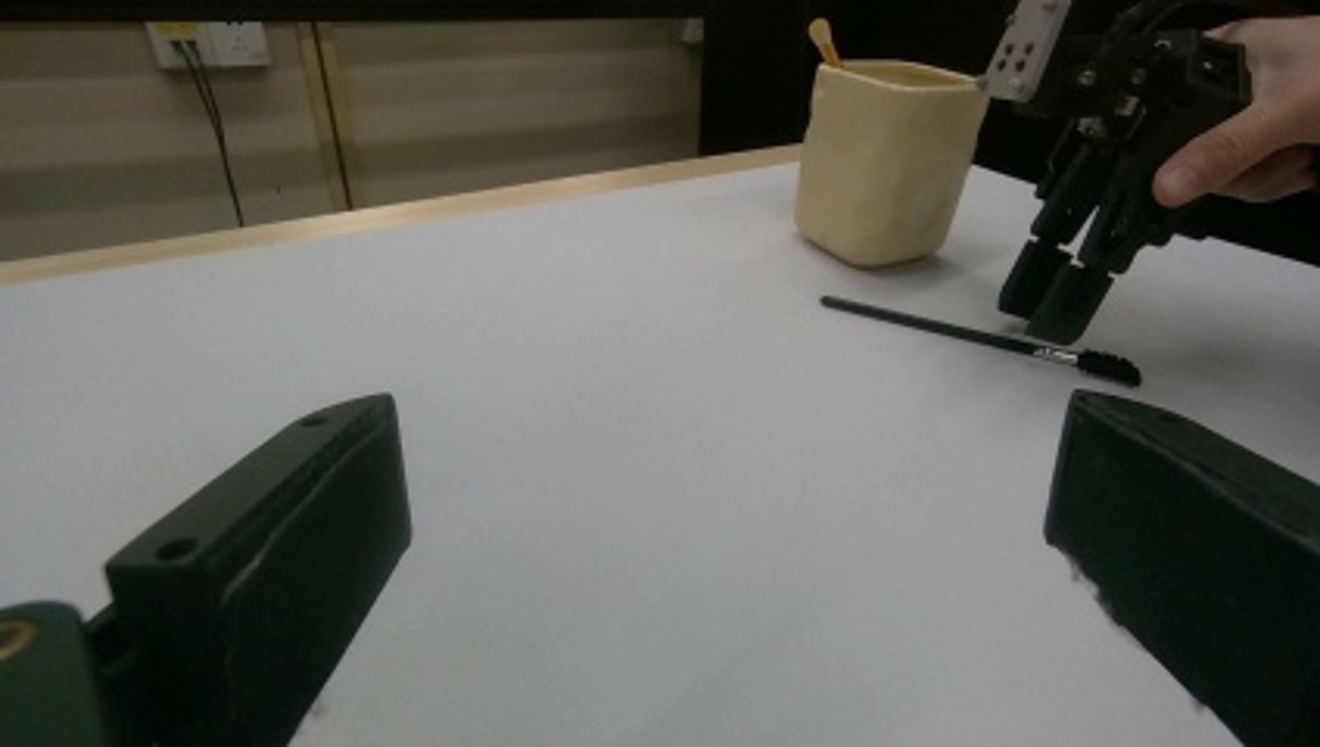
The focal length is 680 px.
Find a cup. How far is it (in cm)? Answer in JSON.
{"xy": [895, 110], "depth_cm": 36.9}
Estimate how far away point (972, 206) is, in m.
0.546
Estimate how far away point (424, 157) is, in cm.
150.2
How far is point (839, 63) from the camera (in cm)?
41.0
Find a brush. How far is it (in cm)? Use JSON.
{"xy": [1106, 365], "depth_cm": 33.7}
